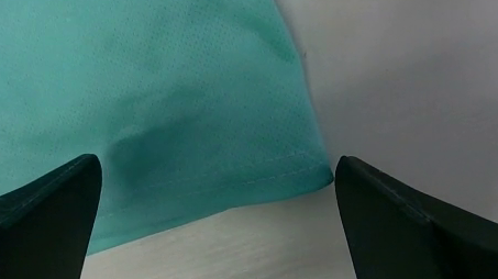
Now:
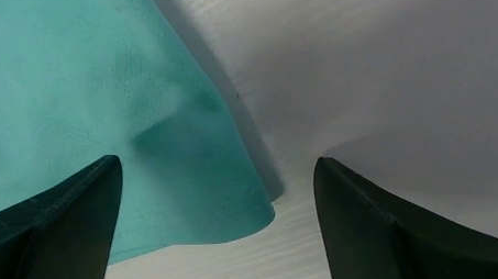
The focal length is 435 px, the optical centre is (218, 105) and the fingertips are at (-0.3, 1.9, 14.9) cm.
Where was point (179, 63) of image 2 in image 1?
[259, 8]
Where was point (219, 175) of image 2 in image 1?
[279, 131]
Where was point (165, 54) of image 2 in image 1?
out of view
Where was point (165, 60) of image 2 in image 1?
[245, 4]
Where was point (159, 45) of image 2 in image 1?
out of view
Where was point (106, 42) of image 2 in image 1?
out of view
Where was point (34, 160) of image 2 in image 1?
[71, 108]
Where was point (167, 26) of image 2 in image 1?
out of view
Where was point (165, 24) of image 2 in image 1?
out of view
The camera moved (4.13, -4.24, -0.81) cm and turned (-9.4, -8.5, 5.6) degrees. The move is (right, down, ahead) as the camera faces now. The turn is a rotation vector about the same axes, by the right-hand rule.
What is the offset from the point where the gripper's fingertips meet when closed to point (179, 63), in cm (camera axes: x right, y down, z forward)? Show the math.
Match in image 1: (259, 8)
Lens distortion: small
With the camera's turn undone = (259, 8) rotated by (9.4, 8.5, -5.6) degrees = (315, -81)
Disparity in y = -81 - 63 = -144 px
Pixels from centre = -81 - 105 = -186 px
Depth = (focal length · move down - pixels from centre · move ahead) / disparity = (435 · (-4.24) - (-186) · (-0.81)) / (-144) = (-1844.4 - 150.66) / (-144) = -1995.06 / (-144) = 13.9 cm
Right of the camera = (x - centre x) · depth / focal length = (179 - 218) · 13.9 / 435 = -1.2 cm
Down from the camera = (y - centre y) · depth / focal length = (63 - 105) · 13.9 / 435 = -1.3 cm
From the fingertips = (right, down, depth) - fingertips = (-1.2, -1.3, 13.9) - (-0.3, 1.9, 14.9) = (-0.9, -3.2, -1.0) cm
Would closing now pinch that exact spot? no
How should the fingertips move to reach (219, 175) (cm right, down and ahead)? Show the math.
Match in image 1: (279, 131)
Lens distortion: small
With the camera's turn undone = (279, 131) rotated by (9.4, 8.5, -5.6) degrees = (346, 50)
Disparity in x = 346 - 219 = 127 px
Pixels from centre = 346 - 218 = 128 px
Depth = (focal length · move right - pixels from centre · move ahead) / disparity = (435 · 4.13 - 128 · (-0.81)) / 127 = (1796.55 - (-103.68)) / 127 = 1900.23 / 127 = 15.0 cm
Right of the camera = (x - centre x) · depth / focal length = (219 - 218) · 15.0 / 435 = 0.0 cm
Down from the camera = (y - centre y) · depth / focal length = (175 - 105) · 15.0 / 435 = 2.4 cm
From the fingertips = (right, down, depth) - fingertips = (0.0, 2.4, 15.0) - (-0.3, 1.9, 14.9) = (0.3, 0.5, 0.1) cm
Would closing now pinch that exact spot? yes
